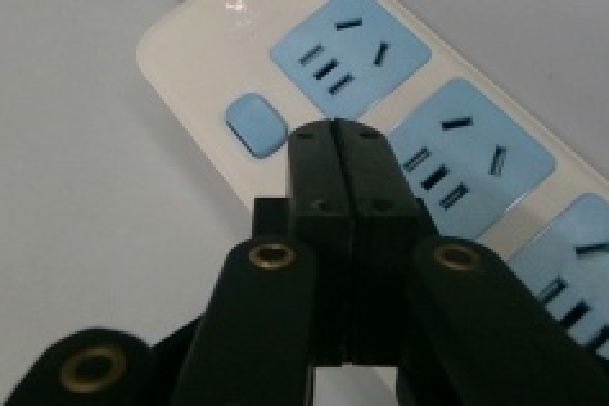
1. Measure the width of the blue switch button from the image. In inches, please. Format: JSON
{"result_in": 0.5}
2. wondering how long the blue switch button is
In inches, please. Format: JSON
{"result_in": 0.7}
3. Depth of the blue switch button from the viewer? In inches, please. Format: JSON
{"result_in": 6.0}
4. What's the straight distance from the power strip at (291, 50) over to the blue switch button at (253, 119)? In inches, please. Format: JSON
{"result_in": 0.9}
